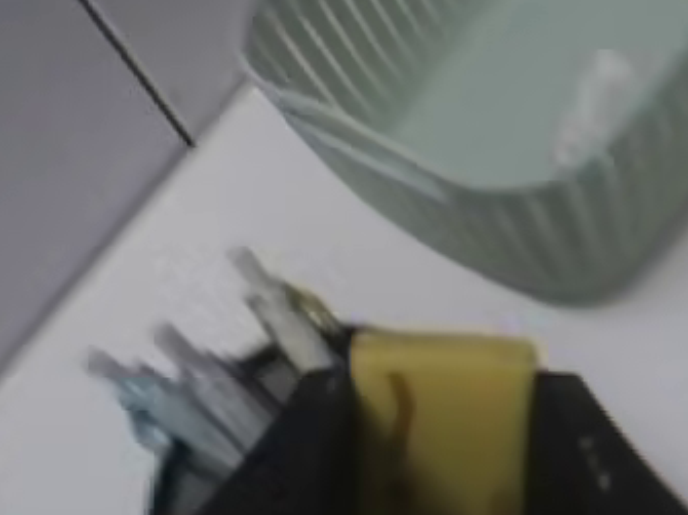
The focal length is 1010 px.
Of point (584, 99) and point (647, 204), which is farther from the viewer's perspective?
point (584, 99)

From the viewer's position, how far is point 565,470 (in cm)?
9.4

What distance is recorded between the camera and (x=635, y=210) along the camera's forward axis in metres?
0.305

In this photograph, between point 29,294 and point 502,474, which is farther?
point 29,294

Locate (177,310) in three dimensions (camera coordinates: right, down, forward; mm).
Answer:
(-65, 20, 405)

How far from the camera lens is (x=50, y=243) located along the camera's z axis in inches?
16.47

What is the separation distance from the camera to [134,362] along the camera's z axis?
0.399 meters

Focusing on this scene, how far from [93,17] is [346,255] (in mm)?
138

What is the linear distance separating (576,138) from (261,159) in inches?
5.51

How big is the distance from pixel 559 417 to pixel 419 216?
230 mm

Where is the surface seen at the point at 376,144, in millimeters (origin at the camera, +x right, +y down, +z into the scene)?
(9, -32, 287)

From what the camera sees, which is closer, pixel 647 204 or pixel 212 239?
pixel 647 204

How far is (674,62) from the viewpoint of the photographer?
0.270m

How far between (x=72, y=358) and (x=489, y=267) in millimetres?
174

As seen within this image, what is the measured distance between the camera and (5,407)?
0.410 meters

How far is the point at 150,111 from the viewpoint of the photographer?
0.433 meters

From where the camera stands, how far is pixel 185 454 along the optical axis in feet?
0.836

